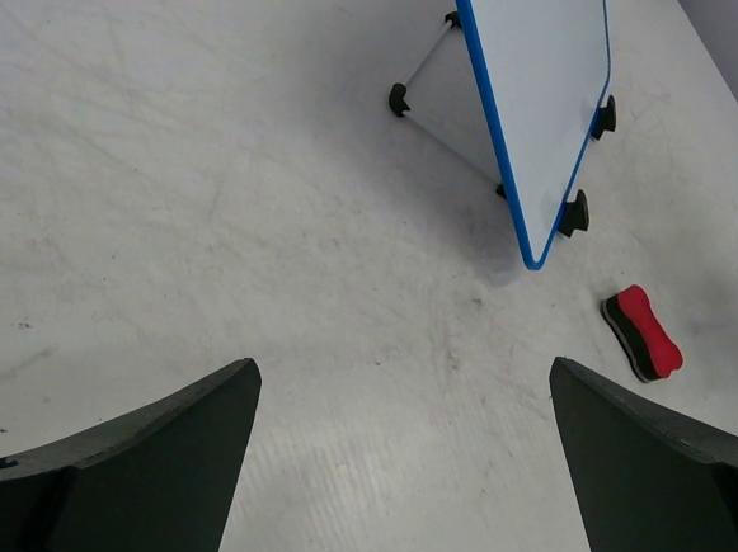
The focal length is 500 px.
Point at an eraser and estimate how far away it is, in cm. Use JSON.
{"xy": [653, 354], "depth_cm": 36.7}
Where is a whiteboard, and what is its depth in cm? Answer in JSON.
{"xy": [540, 51], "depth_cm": 31.1}
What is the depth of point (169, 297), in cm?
23.6
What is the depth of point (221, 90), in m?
0.294
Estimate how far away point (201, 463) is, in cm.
10.9
